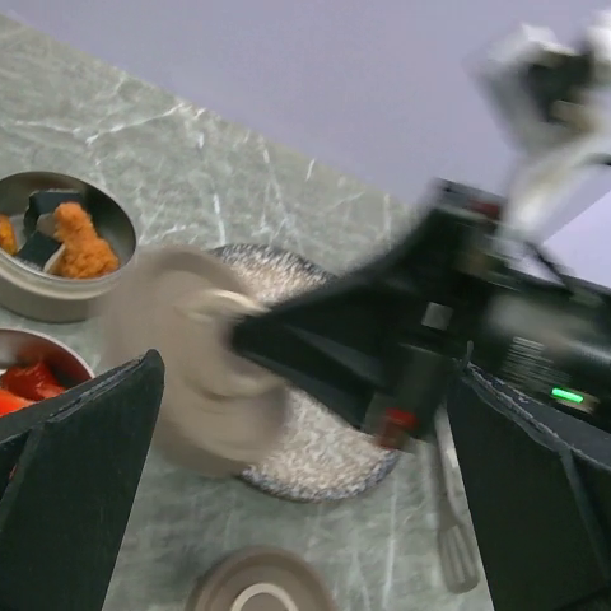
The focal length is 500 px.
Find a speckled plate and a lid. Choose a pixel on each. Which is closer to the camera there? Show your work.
Speckled plate: at (322, 461), depth ≈ 44.1 cm
Lid: at (176, 304), depth ≈ 23.9 cm
Compare the depths: 23.9 < 44.1
Closer to the camera: lid
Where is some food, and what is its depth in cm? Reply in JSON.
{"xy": [0, 228], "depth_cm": 33.3}
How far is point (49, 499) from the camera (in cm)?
8.9
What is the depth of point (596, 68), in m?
0.147
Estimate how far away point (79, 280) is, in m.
0.352
